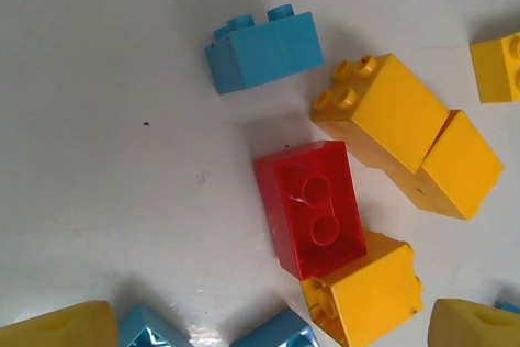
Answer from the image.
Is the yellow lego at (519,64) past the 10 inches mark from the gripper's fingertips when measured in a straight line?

nope

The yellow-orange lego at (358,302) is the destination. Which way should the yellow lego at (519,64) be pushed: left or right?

left

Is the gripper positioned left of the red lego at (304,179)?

yep

